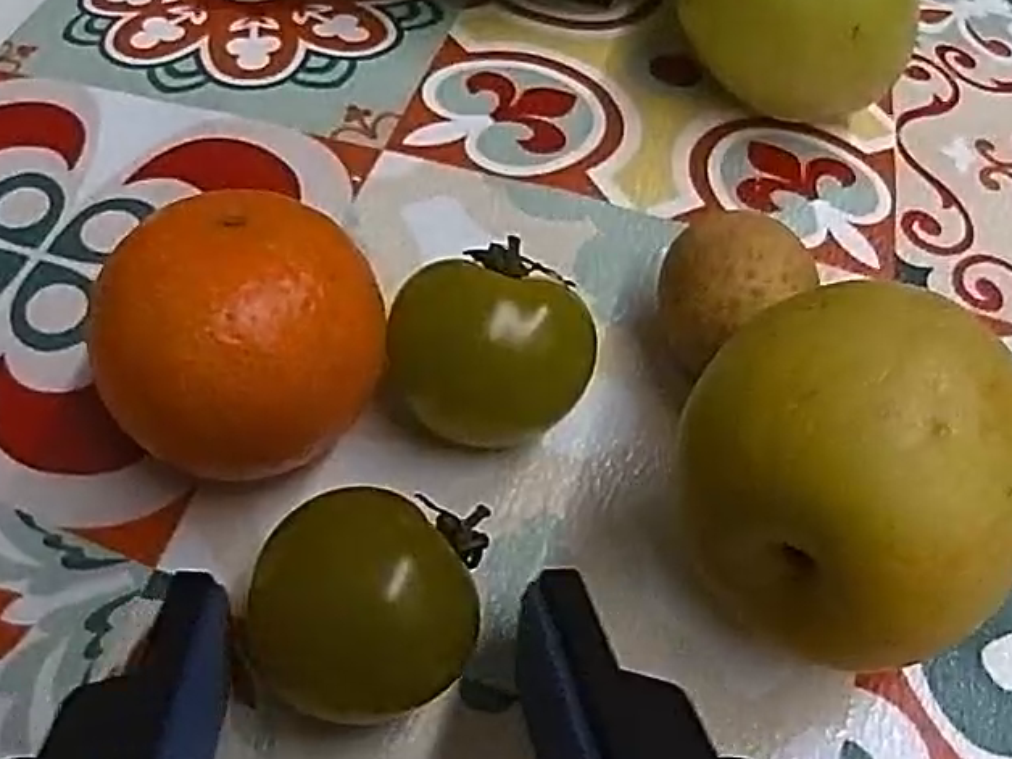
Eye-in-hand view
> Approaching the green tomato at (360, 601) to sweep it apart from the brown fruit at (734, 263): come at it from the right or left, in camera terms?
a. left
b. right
b
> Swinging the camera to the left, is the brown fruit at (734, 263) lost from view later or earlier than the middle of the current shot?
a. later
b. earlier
b
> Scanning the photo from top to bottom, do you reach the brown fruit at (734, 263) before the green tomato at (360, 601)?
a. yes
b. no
a
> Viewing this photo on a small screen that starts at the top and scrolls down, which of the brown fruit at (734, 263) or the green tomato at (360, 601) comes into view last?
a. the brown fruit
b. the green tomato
b
